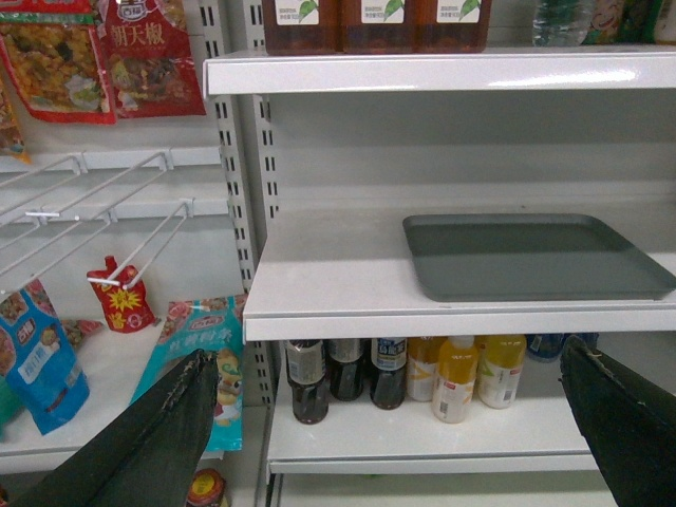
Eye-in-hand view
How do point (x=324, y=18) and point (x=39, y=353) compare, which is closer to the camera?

point (x=324, y=18)

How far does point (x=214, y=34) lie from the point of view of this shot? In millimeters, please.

694 mm

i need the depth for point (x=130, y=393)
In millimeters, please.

748 mm

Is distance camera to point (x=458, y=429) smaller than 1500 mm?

yes

